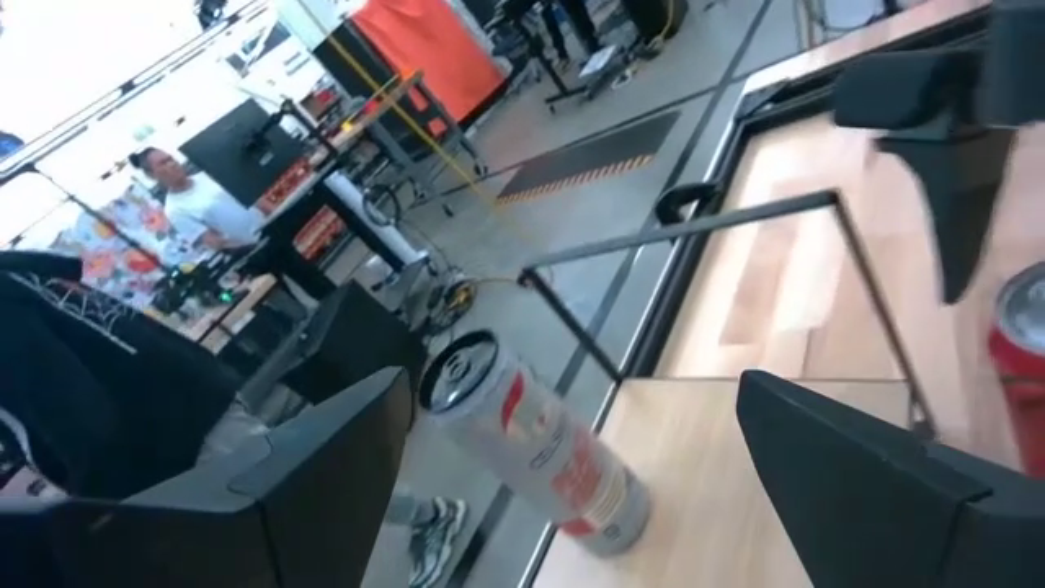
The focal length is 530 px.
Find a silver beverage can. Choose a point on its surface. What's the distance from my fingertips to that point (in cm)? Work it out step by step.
Where the fingertips would meet: at (576, 391), depth ~ 11.0 cm
Silver beverage can: at (495, 409), depth ~ 25.6 cm
Ahead = object depth - fingertip depth = 25.6 - 11.0 = 14.6 cm
Right of the fingertips ~ -2.5 cm
Down from the fingertips ~ 3.4 cm
Straight-line distance = sqrt(ahead**2 + right**2 + down**2) = sqrt(14.6**2 + (-2.5)**2 + 3.4**2) = 15.2 cm
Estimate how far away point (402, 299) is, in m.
3.438
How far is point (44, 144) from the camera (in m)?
3.677
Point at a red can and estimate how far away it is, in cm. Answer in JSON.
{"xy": [1018, 334], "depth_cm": 23.8}
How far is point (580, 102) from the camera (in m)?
4.456
